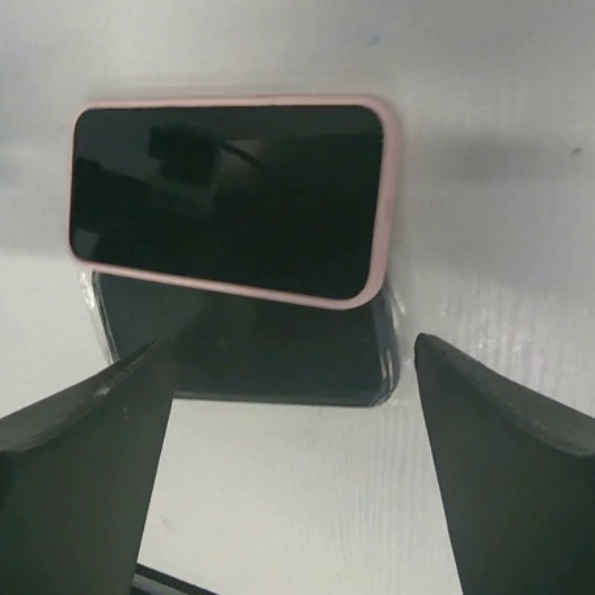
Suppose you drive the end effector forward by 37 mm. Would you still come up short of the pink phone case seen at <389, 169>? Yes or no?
Yes
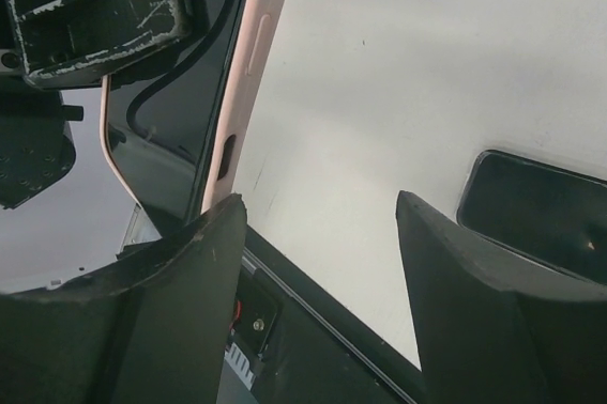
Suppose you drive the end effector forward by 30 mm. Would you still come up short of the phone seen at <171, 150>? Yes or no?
No
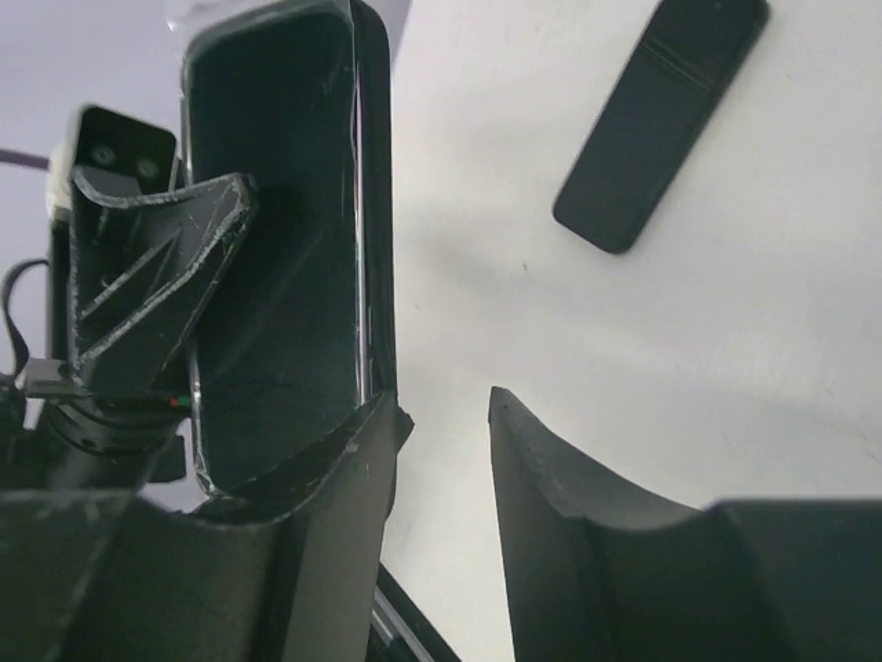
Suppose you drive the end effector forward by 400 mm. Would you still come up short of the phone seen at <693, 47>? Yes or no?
No
